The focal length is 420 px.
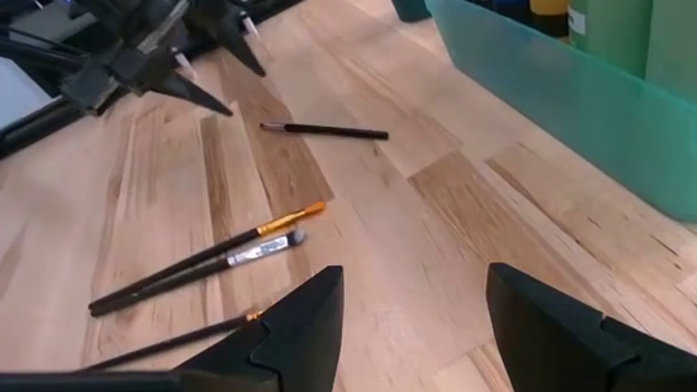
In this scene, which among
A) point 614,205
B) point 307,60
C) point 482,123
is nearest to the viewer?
point 614,205

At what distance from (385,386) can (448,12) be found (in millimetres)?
241

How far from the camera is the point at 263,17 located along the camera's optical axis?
0.64 metres

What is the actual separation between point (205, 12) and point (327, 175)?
6.55 inches

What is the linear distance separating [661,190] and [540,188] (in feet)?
0.19

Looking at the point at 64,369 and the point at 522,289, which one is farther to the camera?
the point at 64,369

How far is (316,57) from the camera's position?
1.512ft

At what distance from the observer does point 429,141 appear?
0.921ft

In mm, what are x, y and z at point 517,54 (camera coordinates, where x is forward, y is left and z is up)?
(226, -94, 78)

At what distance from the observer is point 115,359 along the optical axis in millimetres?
252

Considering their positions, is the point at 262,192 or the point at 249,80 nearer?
the point at 262,192

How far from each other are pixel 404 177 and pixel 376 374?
12.5 centimetres

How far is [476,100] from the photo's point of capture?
29.3cm

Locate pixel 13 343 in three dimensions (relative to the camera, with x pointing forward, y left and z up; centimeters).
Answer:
(30.4, 23.0, -10.2)

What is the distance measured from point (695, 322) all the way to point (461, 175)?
5.25 inches

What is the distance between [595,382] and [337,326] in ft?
0.17

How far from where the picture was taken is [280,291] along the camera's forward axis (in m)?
0.24

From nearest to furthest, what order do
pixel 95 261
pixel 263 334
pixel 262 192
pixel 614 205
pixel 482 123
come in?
pixel 263 334
pixel 614 205
pixel 482 123
pixel 262 192
pixel 95 261

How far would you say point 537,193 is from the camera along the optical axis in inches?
8.42

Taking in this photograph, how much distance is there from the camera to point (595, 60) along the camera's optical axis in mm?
165

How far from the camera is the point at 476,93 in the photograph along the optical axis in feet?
0.98

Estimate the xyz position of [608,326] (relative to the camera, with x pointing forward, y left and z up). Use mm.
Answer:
(66, -44, -22)

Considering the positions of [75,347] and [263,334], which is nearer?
[263,334]
